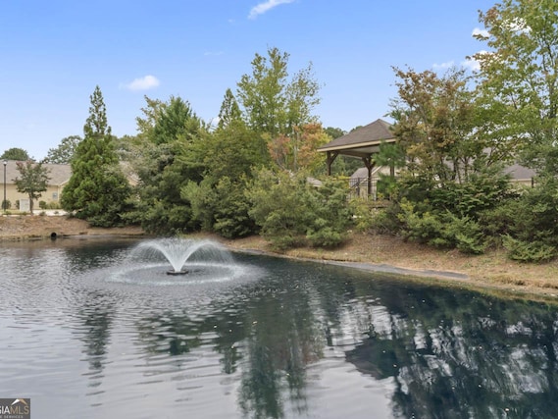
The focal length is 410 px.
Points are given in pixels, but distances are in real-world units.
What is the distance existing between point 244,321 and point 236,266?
7273 millimetres

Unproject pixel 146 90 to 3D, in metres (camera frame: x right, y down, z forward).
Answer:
(-13.21, -11.85, 41.46)

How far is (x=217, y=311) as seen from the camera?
28.9ft

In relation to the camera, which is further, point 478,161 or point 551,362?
point 478,161

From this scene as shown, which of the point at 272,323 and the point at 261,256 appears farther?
the point at 261,256

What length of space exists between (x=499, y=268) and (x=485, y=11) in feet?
34.2

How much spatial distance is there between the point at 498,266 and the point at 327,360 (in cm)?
928

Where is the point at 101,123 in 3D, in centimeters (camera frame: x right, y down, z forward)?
(-1336, -651, 3132)

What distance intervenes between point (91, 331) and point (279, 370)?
3.72 meters

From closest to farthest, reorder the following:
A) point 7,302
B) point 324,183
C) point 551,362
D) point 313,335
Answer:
1. point 551,362
2. point 313,335
3. point 7,302
4. point 324,183

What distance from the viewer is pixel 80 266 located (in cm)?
1483

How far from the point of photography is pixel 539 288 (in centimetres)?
1095

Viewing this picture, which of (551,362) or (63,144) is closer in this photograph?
(551,362)

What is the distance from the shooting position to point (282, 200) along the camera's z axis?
61.1 feet

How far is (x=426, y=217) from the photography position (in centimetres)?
1537

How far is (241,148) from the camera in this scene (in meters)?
24.7

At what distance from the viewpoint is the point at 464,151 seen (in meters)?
16.0

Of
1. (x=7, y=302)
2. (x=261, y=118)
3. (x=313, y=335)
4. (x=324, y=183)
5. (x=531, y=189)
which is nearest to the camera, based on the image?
(x=313, y=335)

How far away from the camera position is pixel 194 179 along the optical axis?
89.6ft

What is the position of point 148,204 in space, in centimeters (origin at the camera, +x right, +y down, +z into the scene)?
(-876, -33, 2792)

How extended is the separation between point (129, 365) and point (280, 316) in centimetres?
343

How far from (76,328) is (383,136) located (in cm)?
1525

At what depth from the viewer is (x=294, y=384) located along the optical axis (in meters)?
5.21
